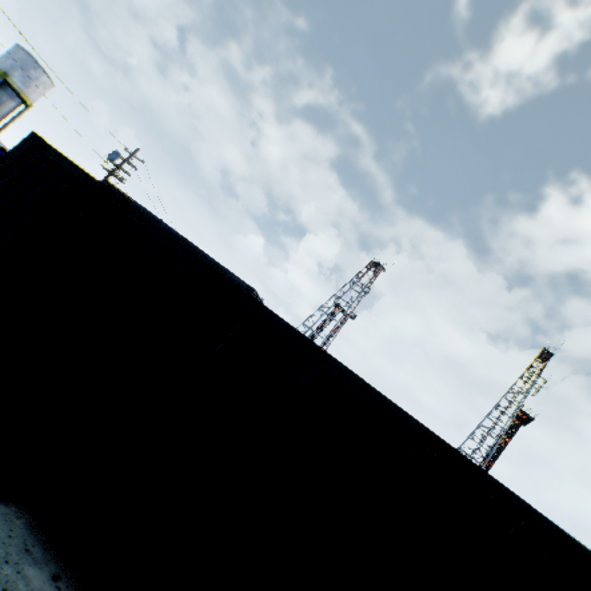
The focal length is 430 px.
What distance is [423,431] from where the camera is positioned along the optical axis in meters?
3.65

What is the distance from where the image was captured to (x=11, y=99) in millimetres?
44840

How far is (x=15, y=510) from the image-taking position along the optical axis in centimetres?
387

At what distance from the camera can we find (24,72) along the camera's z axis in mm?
44506

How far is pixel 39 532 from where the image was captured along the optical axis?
12.5 ft
